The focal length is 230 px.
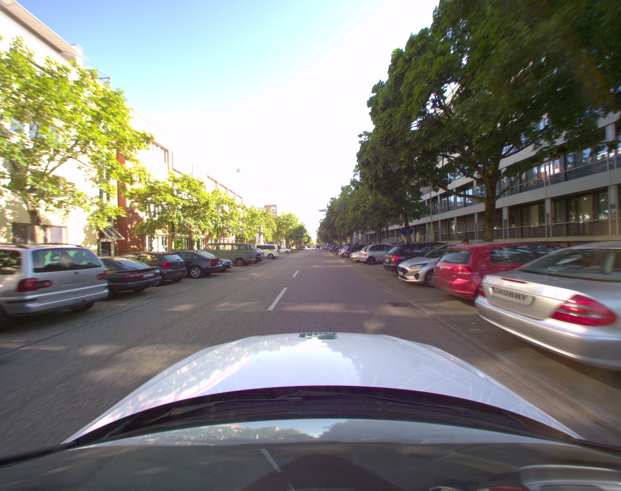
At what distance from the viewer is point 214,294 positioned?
7882mm

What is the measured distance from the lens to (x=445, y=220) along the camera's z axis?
33.4m

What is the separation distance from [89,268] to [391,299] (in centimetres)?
769

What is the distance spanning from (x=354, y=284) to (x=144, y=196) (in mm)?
18460

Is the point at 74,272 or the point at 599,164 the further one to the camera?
the point at 599,164

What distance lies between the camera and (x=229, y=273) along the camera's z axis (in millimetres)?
14174

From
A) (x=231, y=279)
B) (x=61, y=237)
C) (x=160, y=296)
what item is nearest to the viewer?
(x=160, y=296)

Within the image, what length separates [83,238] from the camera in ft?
57.5

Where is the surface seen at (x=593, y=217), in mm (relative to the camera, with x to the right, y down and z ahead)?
(18863, -1775, 15747)

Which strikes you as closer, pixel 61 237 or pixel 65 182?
pixel 65 182

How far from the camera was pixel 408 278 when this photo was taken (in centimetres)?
803

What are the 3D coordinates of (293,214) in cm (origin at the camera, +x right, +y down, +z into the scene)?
(-529, -714, 5769)

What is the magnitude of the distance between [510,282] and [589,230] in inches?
815

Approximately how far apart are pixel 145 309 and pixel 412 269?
794cm

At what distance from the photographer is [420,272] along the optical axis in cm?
778

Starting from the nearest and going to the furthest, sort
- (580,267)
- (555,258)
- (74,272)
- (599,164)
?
(580,267), (555,258), (74,272), (599,164)

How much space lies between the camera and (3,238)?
13024mm

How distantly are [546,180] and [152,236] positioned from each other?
3480 centimetres

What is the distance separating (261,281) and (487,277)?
28.0 ft

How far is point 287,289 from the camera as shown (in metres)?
8.37

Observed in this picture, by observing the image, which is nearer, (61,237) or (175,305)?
(175,305)

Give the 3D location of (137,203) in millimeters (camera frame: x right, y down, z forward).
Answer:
(-15970, -3563, 20915)

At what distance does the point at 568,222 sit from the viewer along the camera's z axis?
17.1m
